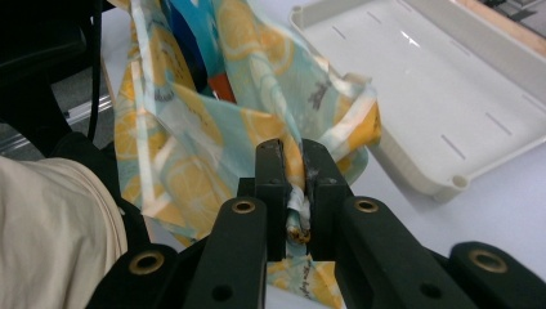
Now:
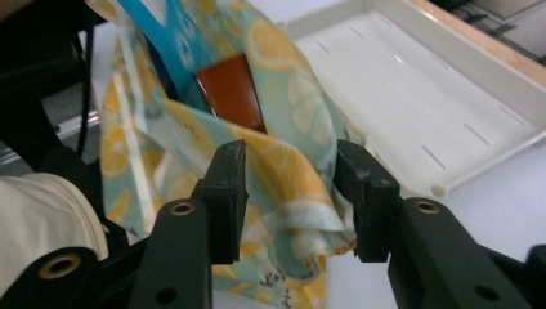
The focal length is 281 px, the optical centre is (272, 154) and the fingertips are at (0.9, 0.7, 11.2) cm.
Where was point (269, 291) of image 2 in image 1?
[288, 277]
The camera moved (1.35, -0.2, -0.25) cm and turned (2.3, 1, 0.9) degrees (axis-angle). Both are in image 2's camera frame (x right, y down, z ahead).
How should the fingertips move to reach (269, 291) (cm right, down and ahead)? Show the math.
In image 1: (288, 277)
Lens distortion: small
With the camera's turn undone = (288, 277) rotated by (-2.3, -1, -0.9) degrees = (285, 290)
Disparity in x = 285 - 269 = 16 px
Pixels from centre = 285 - 272 = 13 px
Depth = (focal length * move right - pixels from centre * move ahead) / disparity = (281 * 1.35 - 13 * (-0.25)) / 16 = (379.35 - (-3.25)) / 16 = 382.6 / 16 = 23.9 cm
Right of the camera ~ -0.2 cm
Down from the camera ~ 11.8 cm
From the fingertips = (right, down, depth) - fingertips = (-0.2, 11.8, 23.9) - (0.9, 0.7, 11.2) = (-1.1, 11.1, 12.7) cm
Is that point where the fingertips would close? no
